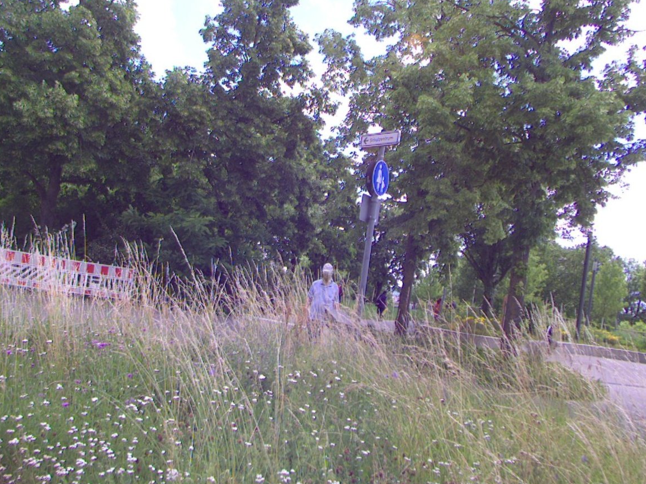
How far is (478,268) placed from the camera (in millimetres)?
29300

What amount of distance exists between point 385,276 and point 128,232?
34.3 m

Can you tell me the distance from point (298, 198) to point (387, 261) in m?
35.3

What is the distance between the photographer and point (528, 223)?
1185 cm

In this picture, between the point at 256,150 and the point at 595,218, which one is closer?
the point at 595,218

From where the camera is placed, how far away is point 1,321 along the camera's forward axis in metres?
4.87

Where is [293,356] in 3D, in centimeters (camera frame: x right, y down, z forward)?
(-29, 107, 528)

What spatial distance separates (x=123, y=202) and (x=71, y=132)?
6374 mm

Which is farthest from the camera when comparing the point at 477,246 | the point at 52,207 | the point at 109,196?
the point at 477,246

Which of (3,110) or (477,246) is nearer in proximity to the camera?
(3,110)

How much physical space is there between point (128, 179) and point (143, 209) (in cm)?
130

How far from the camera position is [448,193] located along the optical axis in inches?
414

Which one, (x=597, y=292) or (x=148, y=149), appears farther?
(x=597, y=292)

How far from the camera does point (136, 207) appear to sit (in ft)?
58.2

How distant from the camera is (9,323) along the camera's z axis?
4.82m

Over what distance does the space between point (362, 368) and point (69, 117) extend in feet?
42.3

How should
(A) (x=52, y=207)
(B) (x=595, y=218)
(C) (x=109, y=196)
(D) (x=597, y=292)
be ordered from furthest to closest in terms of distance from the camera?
(D) (x=597, y=292)
(C) (x=109, y=196)
(A) (x=52, y=207)
(B) (x=595, y=218)

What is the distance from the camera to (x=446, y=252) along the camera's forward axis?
17887mm

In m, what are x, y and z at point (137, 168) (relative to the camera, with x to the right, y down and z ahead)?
(-5.86, -2.22, 17.20)

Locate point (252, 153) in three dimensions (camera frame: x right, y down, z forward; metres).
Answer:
(-2.33, -2.78, 18.19)

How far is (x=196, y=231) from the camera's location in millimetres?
15546

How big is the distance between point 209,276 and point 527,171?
391 inches

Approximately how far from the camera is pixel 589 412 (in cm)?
421
